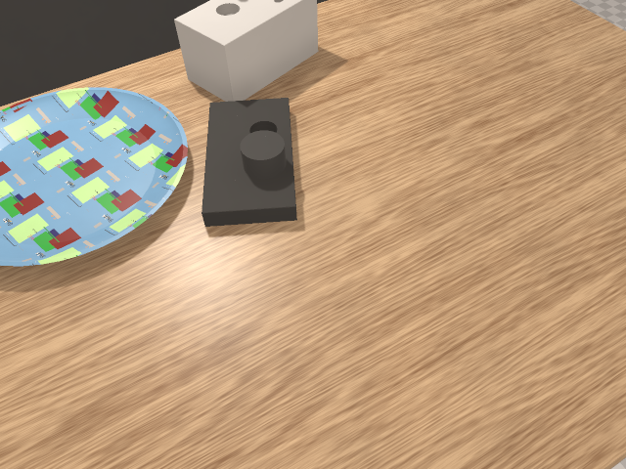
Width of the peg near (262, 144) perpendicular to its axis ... 4.3 cm
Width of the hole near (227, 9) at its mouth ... 2.7 cm
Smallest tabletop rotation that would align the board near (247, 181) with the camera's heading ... 2°
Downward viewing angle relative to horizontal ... 50°
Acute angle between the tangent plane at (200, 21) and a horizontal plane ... 0°
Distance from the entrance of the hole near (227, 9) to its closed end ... 1.1 cm
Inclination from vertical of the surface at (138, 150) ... 90°
